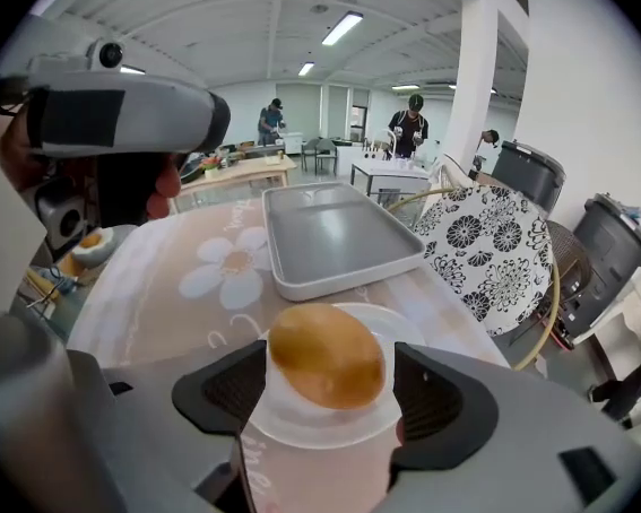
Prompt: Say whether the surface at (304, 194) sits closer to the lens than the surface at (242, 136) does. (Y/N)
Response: Y

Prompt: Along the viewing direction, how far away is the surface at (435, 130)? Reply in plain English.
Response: About 394 centimeters from the camera.

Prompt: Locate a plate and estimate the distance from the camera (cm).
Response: (397, 318), 16 centimeters

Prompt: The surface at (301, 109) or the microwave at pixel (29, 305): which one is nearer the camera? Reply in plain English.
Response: The camera can't see the microwave from here.

